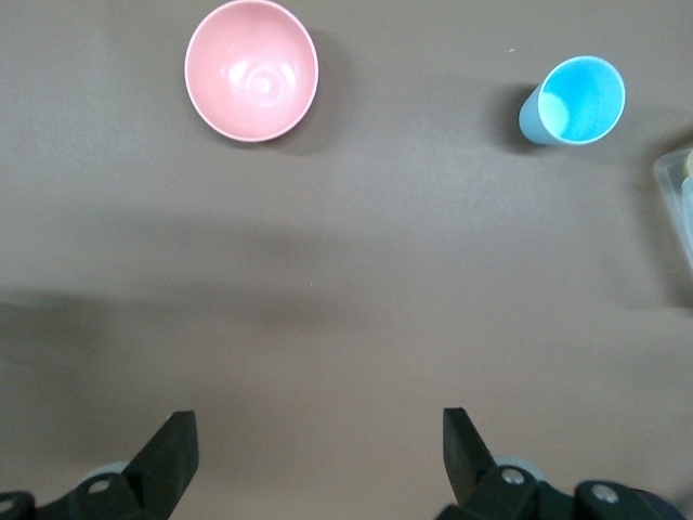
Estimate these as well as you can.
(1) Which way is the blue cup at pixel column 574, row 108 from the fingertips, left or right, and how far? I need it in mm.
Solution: Right 249 millimetres.
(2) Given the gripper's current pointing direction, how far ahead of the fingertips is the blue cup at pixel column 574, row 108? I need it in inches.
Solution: 11.5 inches.
